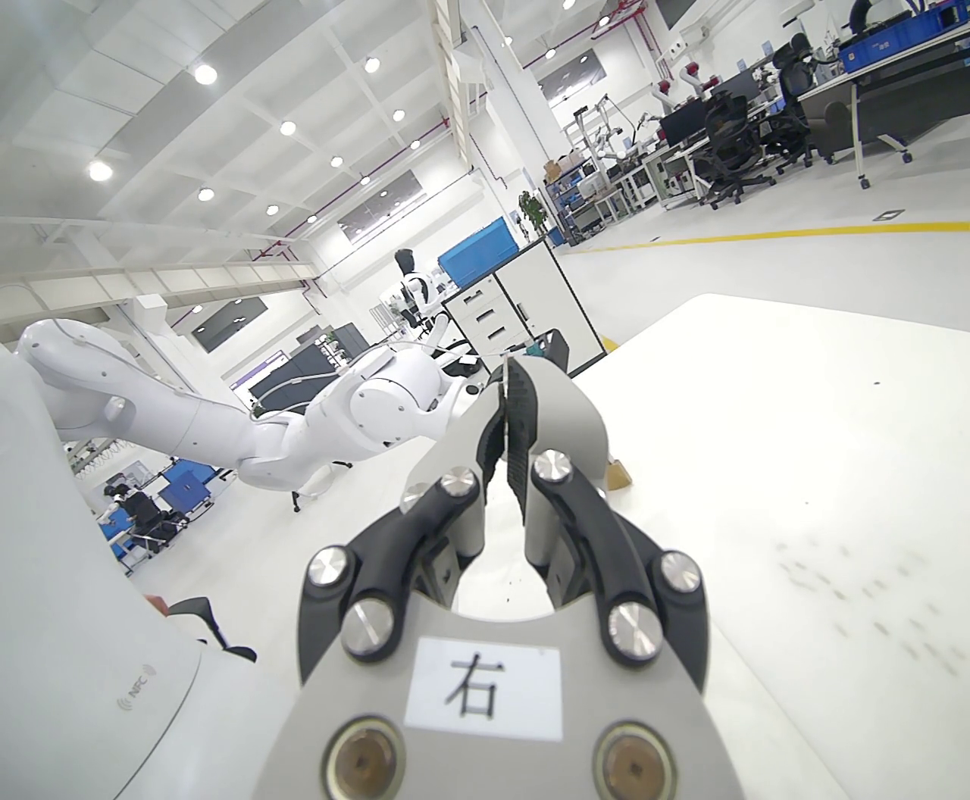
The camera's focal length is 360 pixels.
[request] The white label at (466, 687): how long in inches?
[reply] 0.9 inches
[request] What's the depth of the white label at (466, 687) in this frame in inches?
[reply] 2.0 inches
